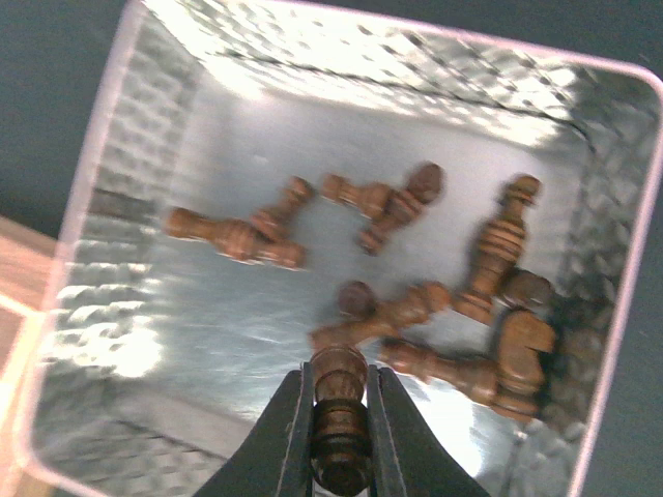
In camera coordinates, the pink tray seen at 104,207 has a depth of 14.7 cm.
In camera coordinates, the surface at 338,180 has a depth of 16.0 cm.
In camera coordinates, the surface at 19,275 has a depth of 16.6 cm.
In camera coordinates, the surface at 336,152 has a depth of 17.1 cm.
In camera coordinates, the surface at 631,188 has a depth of 12.5 cm.
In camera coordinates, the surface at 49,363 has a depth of 13.9 cm.
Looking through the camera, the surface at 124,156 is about 15.1 cm away.
